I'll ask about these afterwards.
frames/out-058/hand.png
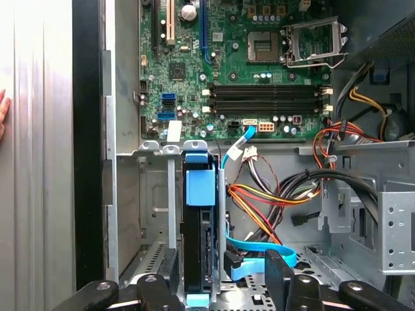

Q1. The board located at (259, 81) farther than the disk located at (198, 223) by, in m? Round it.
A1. About 0.13 m.

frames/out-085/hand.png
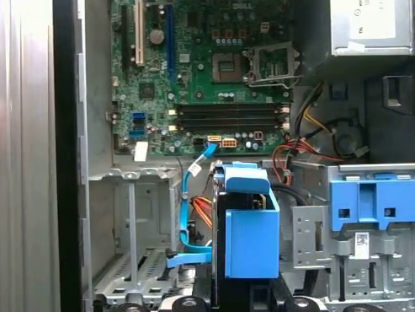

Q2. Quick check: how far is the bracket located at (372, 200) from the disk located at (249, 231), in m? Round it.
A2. About 0.23 m.

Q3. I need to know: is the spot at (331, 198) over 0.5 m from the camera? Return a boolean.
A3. False

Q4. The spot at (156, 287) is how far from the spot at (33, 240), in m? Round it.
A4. About 0.25 m.

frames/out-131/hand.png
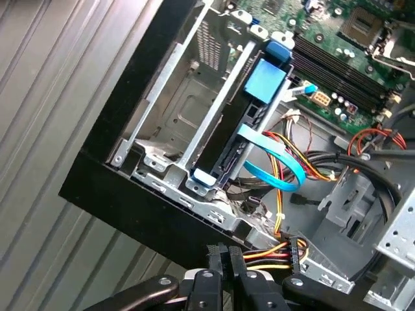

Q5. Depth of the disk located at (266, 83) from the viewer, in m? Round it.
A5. About 0.19 m.

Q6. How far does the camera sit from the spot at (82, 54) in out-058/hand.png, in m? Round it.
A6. About 0.17 m.

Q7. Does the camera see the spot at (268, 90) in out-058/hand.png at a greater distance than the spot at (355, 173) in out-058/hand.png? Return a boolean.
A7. True

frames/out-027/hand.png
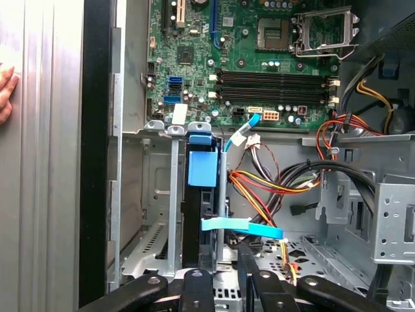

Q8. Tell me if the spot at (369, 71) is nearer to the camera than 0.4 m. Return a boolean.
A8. True

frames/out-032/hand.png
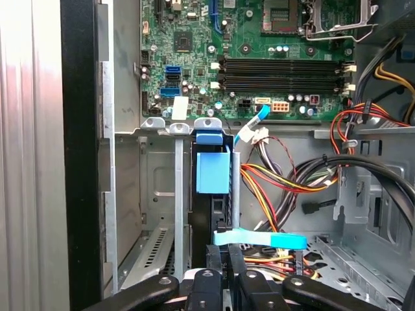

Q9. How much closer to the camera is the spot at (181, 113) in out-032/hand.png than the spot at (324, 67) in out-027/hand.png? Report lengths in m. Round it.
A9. 0.09 m.

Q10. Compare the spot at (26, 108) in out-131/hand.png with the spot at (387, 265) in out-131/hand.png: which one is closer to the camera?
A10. The spot at (387, 265) in out-131/hand.png.

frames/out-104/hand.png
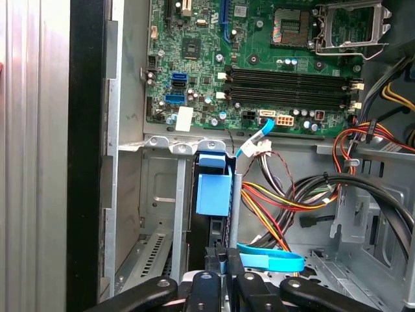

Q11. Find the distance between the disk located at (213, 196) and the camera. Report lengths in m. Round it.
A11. About 0.16 m.

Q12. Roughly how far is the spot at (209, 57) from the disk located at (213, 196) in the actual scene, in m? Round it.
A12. About 0.19 m.

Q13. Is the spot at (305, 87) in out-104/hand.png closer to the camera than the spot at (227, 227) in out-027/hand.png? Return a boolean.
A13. False

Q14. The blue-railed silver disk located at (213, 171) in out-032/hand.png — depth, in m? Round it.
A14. About 0.16 m.

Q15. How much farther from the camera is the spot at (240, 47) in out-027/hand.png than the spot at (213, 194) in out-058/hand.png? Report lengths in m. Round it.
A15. 0.14 m.

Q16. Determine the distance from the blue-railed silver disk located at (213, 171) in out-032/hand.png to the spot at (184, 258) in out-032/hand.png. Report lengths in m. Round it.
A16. About 0.06 m.

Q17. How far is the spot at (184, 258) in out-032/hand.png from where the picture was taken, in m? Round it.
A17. About 0.17 m.

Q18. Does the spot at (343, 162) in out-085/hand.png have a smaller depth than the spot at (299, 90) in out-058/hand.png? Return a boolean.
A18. False

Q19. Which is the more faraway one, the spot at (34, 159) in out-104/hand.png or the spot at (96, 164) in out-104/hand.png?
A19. The spot at (34, 159) in out-104/hand.png.

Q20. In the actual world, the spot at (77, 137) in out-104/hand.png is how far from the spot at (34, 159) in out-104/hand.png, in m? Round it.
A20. About 0.24 m.

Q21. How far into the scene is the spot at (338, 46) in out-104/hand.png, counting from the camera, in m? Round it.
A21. About 0.28 m.

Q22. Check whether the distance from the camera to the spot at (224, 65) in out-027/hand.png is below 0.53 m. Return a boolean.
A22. True

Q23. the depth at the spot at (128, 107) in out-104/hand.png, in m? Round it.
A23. About 0.25 m.

